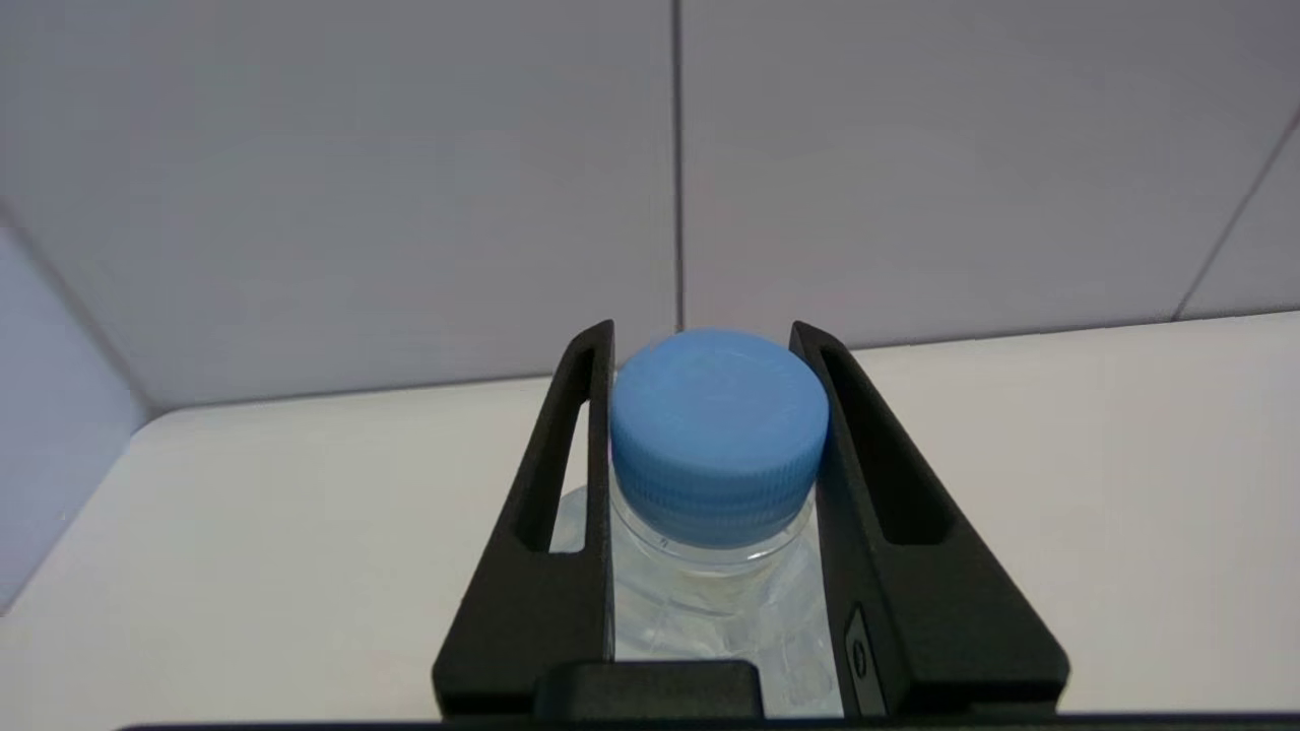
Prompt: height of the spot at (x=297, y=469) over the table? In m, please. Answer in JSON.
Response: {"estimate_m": 0.000}

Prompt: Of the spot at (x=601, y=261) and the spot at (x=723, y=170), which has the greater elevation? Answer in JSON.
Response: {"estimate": "spot at (x=723, y=170)"}

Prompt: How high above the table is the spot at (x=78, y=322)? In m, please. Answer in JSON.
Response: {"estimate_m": 0.091}

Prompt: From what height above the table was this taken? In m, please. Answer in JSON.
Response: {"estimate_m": 0.336}

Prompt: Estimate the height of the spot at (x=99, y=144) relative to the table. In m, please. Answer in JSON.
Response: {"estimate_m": 0.208}

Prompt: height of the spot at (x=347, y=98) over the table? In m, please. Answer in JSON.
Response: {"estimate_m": 0.224}

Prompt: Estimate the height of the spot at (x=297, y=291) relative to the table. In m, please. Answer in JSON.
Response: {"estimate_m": 0.100}

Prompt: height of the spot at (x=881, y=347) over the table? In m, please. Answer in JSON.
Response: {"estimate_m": 0.000}

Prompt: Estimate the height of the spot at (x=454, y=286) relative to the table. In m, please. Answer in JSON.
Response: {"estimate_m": 0.093}

